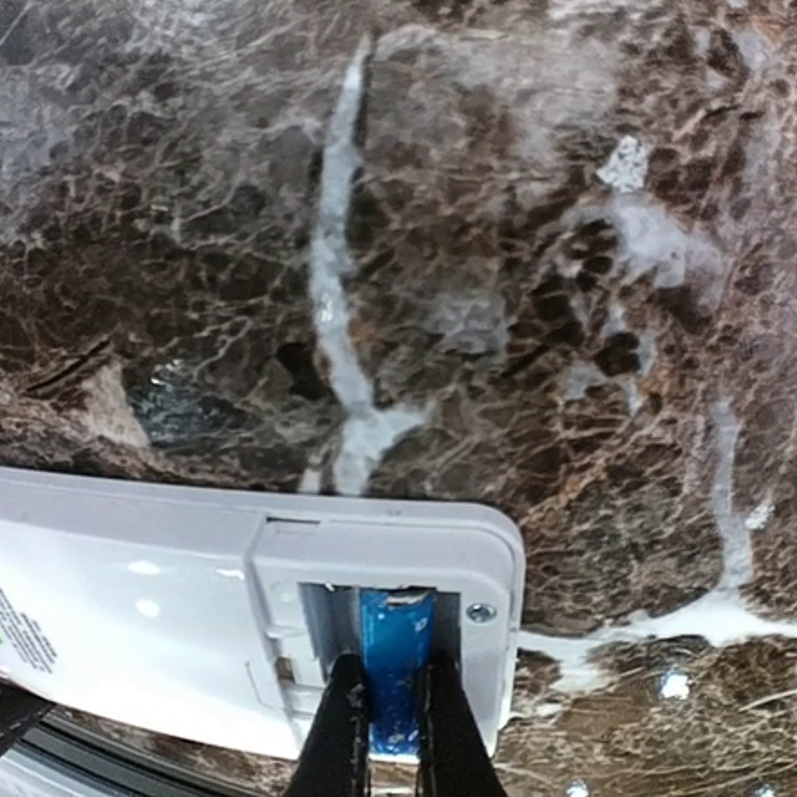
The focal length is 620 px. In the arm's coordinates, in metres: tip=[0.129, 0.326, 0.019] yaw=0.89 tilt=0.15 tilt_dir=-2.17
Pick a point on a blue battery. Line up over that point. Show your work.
Blue battery: pixel (396, 620)
Going straight down, the gripper lands at: (391, 678)
Offset right in the picture ≈ 0.002 m
Offset up in the picture ≈ 0.023 m
Picture right, in the arm's axes = (cos(yaw), sin(yaw)) = (cos(0.89), sin(0.89)) = (0.629, 0.777)
Picture up, in the arm's axes = (-sin(yaw), cos(yaw)) = (-0.777, 0.629)
Move = offset right * picture right + offset up * picture up = 0.002 * (0.629, 0.777) + 0.023 * (-0.777, 0.629) = (-0.017, 0.016) m
New position = tip + move = (0.129, 0.326) + (-0.017, 0.016) = (0.112, 0.342) m
Distance to move = sqrt((-0.017)^2 + 0.016^2) = 0.023 m
Lined up to begin with (within 0.02 m)? 0.023 >= 0.02, so no
